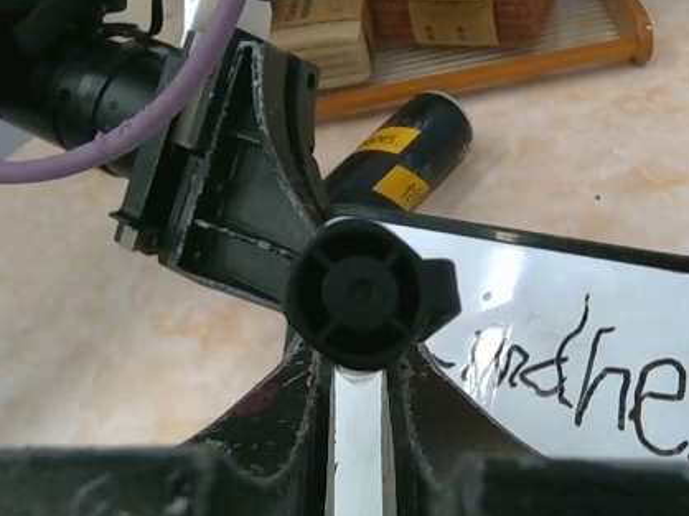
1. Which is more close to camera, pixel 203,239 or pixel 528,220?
pixel 203,239
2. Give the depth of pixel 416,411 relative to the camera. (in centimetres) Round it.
roughly 9 cm
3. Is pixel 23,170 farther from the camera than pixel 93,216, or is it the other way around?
pixel 93,216
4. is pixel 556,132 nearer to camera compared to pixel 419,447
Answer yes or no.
no
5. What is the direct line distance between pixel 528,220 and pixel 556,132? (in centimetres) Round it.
roughly 9 cm
